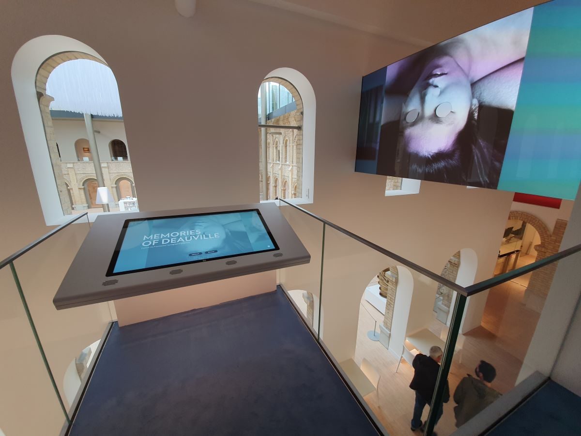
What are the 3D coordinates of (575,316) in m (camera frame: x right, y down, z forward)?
(1.75, 0.60, 1.49)

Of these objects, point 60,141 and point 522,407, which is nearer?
point 522,407

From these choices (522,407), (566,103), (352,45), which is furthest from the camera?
(352,45)

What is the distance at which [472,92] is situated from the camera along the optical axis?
2.16 meters

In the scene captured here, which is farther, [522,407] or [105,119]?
[105,119]

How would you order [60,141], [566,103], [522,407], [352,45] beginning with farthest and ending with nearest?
[60,141], [352,45], [566,103], [522,407]

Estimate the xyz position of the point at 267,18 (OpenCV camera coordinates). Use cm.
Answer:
(-25, -211, 256)

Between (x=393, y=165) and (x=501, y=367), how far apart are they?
207 cm

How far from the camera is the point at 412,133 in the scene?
2.68 m

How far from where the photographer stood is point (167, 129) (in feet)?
7.88

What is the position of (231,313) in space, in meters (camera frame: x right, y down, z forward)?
(-0.62, 1.00, 2.53)

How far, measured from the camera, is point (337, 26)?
9.59 feet

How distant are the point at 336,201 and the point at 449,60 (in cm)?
193

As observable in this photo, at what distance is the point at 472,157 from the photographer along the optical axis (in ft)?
7.32

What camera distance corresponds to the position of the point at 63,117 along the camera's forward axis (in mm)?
11523

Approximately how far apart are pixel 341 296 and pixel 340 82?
3.20 meters

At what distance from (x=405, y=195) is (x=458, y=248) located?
2.23m

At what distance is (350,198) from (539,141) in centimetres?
205

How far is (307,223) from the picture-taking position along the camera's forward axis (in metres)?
3.35

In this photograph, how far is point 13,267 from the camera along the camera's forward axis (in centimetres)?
120

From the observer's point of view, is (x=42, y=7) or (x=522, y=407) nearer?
(x=522, y=407)

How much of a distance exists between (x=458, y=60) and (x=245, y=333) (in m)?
3.15

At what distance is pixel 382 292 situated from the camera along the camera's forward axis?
8094 mm
